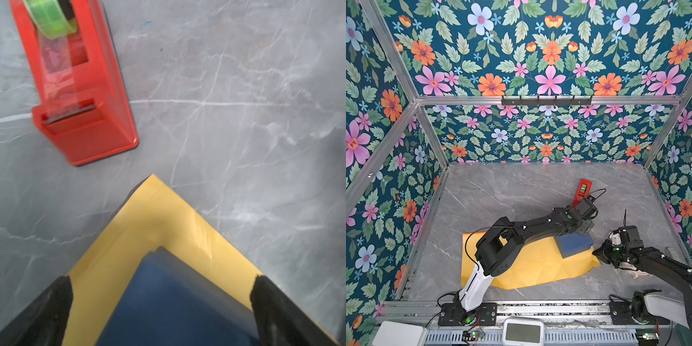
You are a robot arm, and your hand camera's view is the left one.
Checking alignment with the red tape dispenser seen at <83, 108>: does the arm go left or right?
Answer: left
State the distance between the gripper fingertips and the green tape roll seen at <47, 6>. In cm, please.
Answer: approximately 16.9 cm
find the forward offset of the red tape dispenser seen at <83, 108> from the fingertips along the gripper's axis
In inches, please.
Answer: approximately 2.5 in
